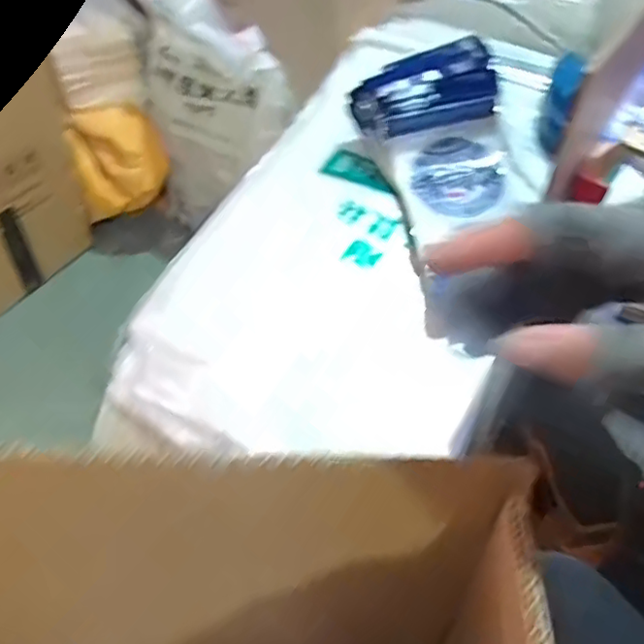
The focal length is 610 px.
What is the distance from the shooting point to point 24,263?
4.018ft

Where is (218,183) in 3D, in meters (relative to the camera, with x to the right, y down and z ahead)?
(-0.216, -0.290, 1.285)

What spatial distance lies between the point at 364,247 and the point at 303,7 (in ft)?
2.423

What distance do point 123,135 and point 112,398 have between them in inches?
26.67

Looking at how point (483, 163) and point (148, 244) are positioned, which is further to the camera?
point (148, 244)

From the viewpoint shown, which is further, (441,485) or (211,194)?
(211,194)

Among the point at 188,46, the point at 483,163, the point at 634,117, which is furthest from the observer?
the point at 188,46

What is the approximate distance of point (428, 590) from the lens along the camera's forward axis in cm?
49.2

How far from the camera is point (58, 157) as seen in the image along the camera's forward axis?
4.109 ft

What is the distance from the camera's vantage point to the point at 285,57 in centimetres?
142.2

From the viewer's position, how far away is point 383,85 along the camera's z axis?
825mm

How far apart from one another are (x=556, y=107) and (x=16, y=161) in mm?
973

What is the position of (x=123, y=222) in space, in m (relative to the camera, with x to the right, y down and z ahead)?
(-0.451, -0.226, 1.394)

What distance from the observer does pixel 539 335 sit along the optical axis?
0.213 metres

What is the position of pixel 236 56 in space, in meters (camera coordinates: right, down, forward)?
(-0.147, -0.453, 1.047)

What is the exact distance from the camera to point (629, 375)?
204 millimetres

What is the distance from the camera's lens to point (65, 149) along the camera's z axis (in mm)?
1263

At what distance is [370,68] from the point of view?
1.027 metres

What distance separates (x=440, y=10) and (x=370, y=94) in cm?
52.7

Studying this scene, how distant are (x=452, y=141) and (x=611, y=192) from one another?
29.6 centimetres

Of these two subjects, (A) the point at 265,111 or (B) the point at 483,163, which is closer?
(B) the point at 483,163

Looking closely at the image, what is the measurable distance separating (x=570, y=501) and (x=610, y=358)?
632mm

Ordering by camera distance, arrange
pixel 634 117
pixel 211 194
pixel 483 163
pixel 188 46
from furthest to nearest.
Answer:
pixel 211 194
pixel 188 46
pixel 483 163
pixel 634 117
